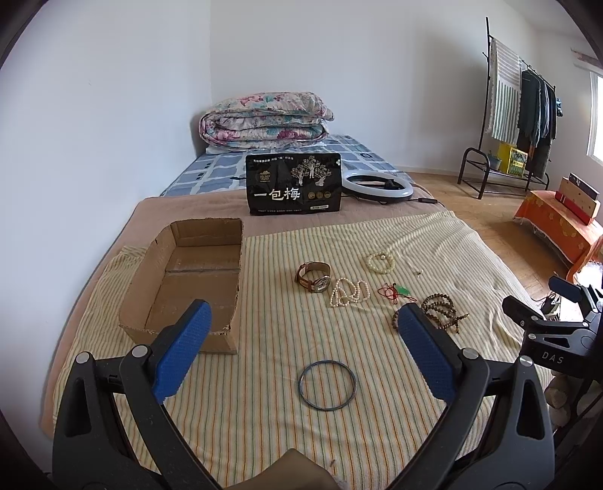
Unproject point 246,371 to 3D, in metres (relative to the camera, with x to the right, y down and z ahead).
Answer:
(-0.073, 0.173, 0.259)

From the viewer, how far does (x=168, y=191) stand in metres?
0.778

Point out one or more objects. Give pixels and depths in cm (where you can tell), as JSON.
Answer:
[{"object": "ring light", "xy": [379, 187]}, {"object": "striped cloth", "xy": [264, 415], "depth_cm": 21.0}]

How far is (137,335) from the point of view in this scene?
9.00 inches

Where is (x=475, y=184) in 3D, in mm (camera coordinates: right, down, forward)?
(1682, -520, 1757)

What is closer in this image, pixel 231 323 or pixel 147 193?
pixel 231 323

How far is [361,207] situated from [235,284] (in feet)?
1.311

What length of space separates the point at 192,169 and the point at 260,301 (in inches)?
35.75

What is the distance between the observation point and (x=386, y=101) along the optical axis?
1.557 m

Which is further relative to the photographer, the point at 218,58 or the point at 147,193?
the point at 218,58

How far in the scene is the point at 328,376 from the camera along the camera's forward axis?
255 millimetres

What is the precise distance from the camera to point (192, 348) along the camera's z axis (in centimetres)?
8.2

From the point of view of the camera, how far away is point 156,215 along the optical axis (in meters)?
0.580

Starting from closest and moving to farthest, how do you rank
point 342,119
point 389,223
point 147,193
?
point 389,223 < point 147,193 < point 342,119

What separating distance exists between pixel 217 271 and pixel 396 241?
37.4 centimetres

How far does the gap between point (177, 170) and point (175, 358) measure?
3.554ft

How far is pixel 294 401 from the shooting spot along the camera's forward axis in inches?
8.96

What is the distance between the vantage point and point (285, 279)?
0.395 metres
